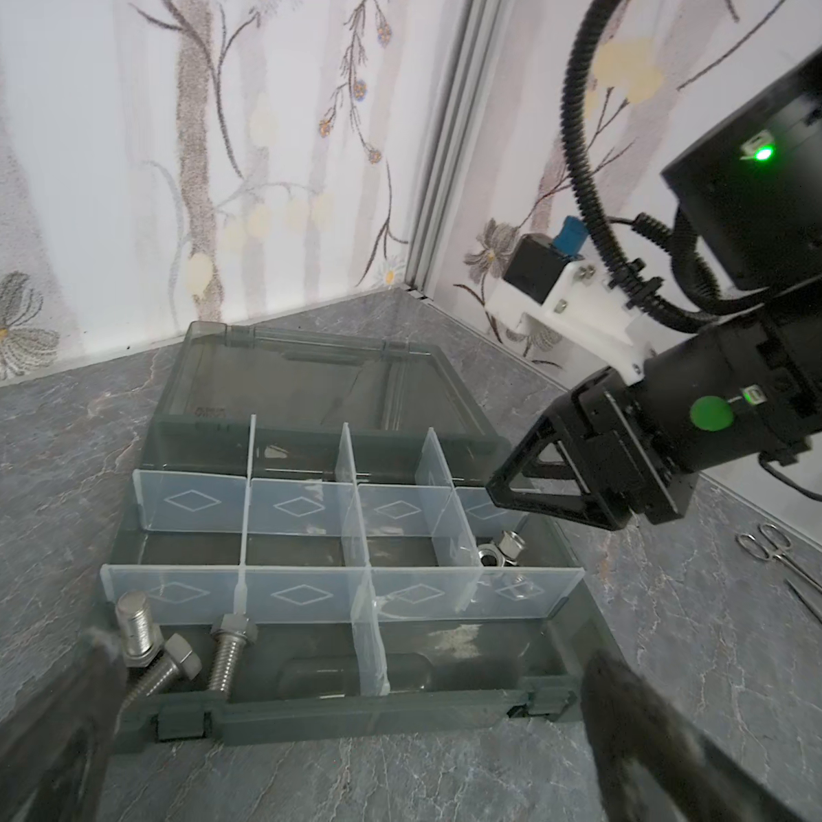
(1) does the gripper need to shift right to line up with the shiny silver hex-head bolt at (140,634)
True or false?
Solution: false
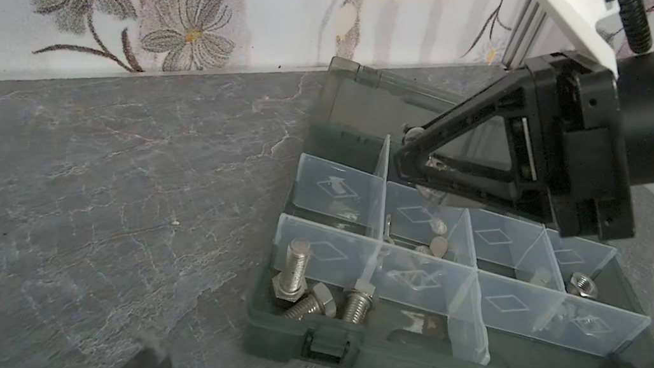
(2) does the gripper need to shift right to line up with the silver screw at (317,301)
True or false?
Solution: false
